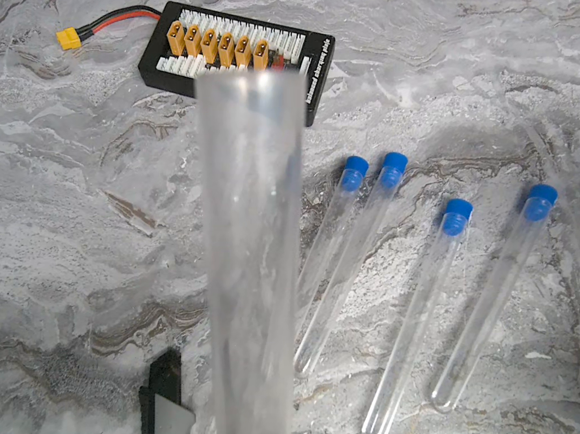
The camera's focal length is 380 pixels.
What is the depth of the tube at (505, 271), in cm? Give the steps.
Actual size ~ 15.7 cm
Endpoints: (438, 409), (548, 185)
Size in pixels = sqrt((548 - 438)**2 + (409 - 185)**2) = 250 px
Depth = focal length * actual size / size in pixels = 380 * 15.7 / 250 = 23.9 cm
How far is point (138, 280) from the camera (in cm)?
26.4
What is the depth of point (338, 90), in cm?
30.3
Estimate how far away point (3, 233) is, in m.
0.28
